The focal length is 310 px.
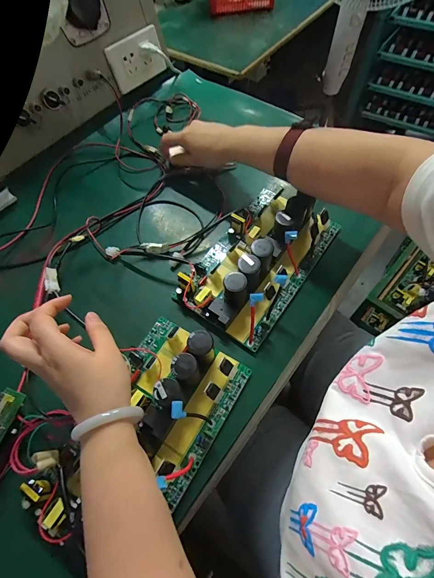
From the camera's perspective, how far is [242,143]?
418 millimetres

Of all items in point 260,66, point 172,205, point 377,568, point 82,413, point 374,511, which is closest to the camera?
point 377,568

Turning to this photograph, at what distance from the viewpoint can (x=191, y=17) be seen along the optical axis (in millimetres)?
782

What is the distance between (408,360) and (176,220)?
37.0 centimetres

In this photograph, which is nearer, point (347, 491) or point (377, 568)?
point (377, 568)

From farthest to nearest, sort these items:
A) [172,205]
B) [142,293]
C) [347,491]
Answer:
1. [172,205]
2. [142,293]
3. [347,491]

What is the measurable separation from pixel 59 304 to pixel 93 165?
343 mm

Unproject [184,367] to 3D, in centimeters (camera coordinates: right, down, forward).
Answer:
(-3.5, 8.4, 33.0)

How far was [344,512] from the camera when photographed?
0.670 ft

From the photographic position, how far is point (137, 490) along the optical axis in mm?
239

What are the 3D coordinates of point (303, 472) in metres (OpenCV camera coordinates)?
(0.072, 0.152, 0.253)

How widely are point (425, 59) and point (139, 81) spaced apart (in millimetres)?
1027

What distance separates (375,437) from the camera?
0.748 feet

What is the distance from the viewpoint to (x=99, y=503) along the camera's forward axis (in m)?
0.230

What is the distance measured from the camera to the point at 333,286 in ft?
1.428

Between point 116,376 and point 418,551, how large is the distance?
24.0cm

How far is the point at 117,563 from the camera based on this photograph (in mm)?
212

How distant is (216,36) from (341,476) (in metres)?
0.906

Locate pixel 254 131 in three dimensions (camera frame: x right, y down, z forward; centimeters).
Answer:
(5.0, -21.2, 41.3)

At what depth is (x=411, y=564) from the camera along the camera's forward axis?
0.163 metres

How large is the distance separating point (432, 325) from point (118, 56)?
63.8cm

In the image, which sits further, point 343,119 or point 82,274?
point 343,119

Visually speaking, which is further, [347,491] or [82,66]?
[82,66]
